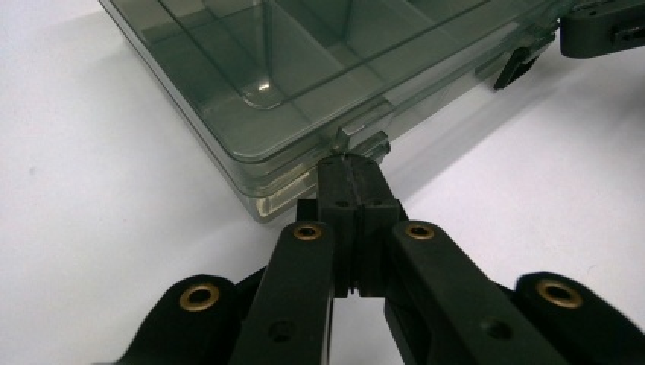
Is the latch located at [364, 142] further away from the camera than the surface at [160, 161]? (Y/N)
N
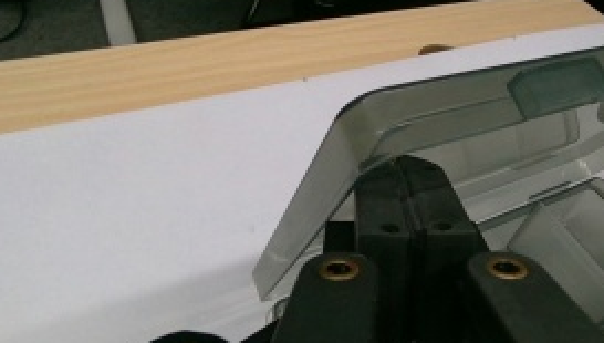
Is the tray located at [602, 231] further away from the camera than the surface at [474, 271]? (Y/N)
Y
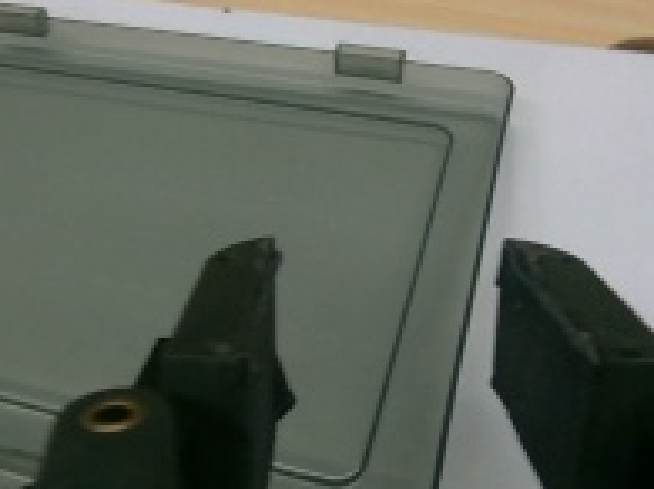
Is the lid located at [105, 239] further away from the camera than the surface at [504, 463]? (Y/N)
Y
